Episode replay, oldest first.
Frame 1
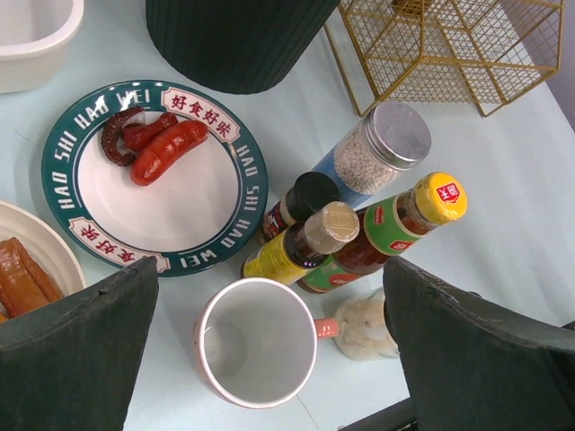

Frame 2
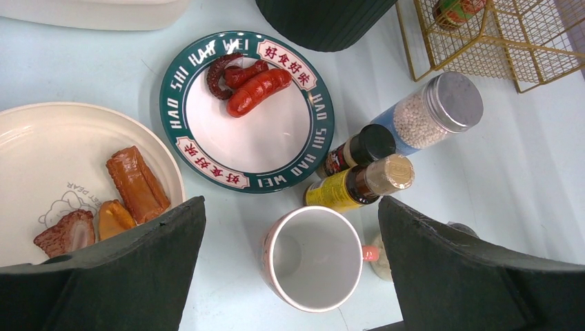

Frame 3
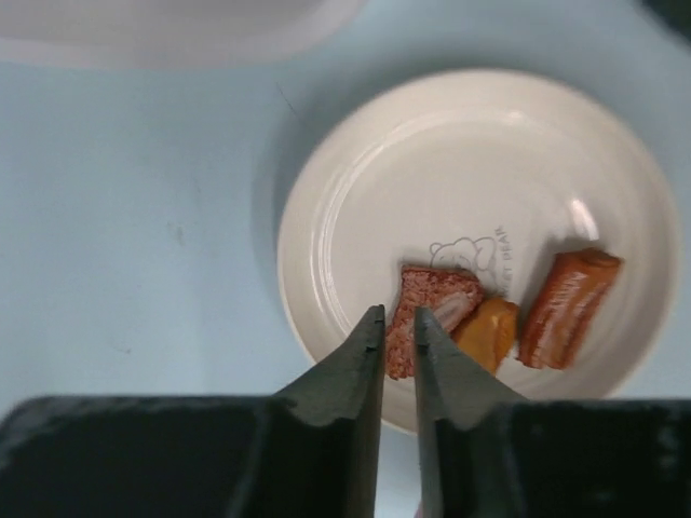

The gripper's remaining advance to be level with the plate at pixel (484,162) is 11.8 centimetres.
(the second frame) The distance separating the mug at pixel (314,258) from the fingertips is 16.9 centimetres.
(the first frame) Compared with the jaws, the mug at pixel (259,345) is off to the left.
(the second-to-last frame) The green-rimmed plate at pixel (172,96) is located 22.9 centimetres from the end effector's fingertips.
